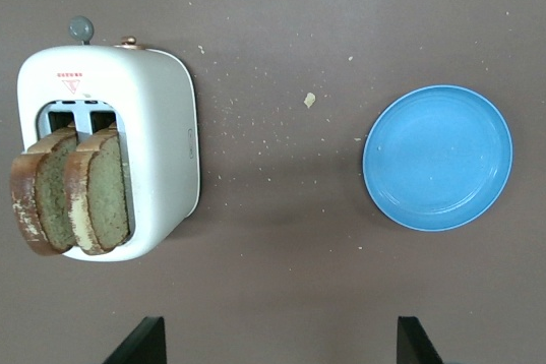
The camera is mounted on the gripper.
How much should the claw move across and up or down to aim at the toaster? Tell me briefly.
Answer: Adjust 160 millimetres left and 129 millimetres up.
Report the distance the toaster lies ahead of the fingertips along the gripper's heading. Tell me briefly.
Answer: 221 millimetres forward.
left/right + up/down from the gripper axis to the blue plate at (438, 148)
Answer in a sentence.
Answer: It's 189 millimetres right and 66 millimetres up in the gripper's frame.
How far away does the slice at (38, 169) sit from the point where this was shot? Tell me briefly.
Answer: 330 millimetres from the camera.
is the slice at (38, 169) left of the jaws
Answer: yep
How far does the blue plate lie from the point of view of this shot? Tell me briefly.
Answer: Approximately 537 millimetres.
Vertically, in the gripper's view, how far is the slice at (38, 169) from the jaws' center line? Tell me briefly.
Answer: Target offset 53 millimetres up.
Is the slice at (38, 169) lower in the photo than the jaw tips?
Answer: Nope.
